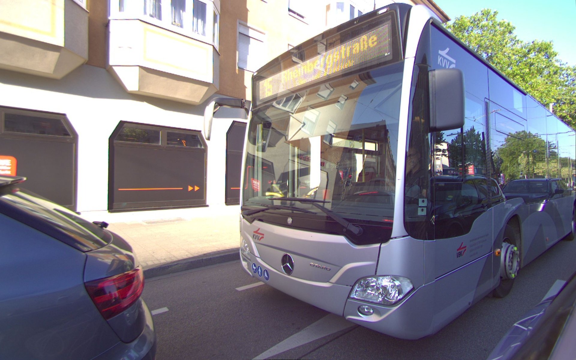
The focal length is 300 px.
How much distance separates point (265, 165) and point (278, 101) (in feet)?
3.40

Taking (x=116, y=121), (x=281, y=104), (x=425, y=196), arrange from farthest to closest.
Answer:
(x=116, y=121), (x=281, y=104), (x=425, y=196)

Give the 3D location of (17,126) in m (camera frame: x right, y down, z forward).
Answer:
(-6.56, -1.19, 7.32)

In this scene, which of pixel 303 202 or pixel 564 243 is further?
pixel 564 243

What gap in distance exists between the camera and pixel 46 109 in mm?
7164

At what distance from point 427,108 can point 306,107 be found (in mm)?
1344

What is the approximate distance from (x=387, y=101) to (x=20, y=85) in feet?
27.2

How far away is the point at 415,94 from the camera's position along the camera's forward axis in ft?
7.66

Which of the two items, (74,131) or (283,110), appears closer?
(283,110)

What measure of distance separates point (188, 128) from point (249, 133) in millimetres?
6308

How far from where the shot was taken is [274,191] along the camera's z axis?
442cm

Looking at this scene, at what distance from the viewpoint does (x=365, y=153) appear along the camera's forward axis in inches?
182

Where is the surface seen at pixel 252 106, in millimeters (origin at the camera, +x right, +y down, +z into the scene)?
(-435, -923, 4074)

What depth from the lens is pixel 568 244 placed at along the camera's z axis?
6.87 metres

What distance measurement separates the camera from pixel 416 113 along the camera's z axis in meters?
2.27

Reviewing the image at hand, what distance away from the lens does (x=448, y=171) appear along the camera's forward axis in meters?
3.29

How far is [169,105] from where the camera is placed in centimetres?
914

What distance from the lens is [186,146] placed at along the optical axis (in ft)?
31.5

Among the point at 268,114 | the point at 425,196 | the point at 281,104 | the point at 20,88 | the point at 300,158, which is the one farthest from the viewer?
the point at 20,88

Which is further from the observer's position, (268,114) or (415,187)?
(268,114)

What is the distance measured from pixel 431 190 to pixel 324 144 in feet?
9.40

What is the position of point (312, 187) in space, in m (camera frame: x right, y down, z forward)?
(0.33, 0.12, 3.43)

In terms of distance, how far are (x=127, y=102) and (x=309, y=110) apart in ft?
22.8
